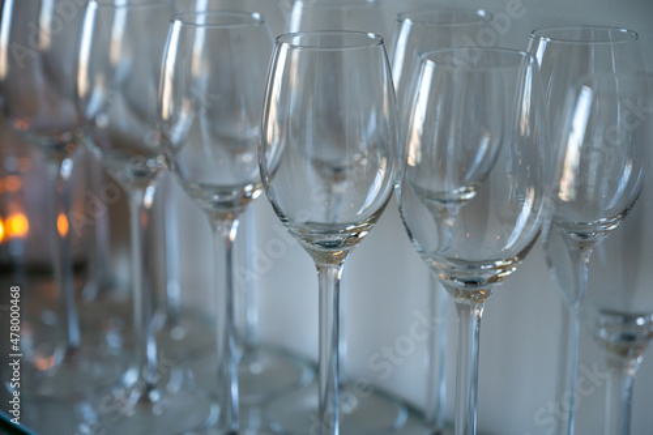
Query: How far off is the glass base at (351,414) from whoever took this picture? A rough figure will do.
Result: 79cm.
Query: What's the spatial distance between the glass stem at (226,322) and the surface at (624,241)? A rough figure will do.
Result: 22cm.
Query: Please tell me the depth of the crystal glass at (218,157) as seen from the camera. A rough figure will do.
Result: 70cm.
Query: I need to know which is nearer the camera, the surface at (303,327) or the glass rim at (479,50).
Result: The glass rim at (479,50).
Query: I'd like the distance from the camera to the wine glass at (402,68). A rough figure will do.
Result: 70cm.
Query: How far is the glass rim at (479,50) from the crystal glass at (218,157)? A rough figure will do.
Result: 15cm.
